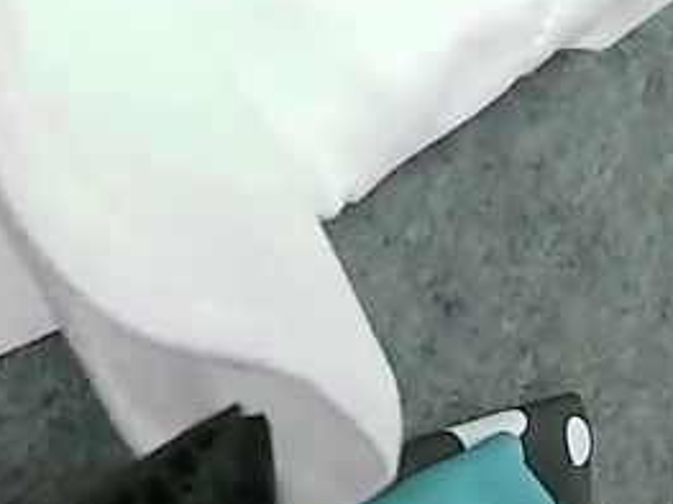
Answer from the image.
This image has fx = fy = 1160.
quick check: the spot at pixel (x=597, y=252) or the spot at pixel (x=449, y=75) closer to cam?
It's the spot at pixel (x=449, y=75).
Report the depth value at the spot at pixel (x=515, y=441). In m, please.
That's 0.250 m.
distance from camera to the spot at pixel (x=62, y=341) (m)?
It's 0.194 m away.
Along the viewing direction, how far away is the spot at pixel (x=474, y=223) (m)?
About 0.255 m.
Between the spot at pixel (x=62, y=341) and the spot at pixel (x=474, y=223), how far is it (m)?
My estimate is 0.099 m.
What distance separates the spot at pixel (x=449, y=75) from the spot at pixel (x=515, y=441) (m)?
~0.079 m
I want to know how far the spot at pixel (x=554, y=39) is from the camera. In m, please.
Depth: 0.261 m.
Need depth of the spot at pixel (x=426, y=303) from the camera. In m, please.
Roughly 0.249 m.
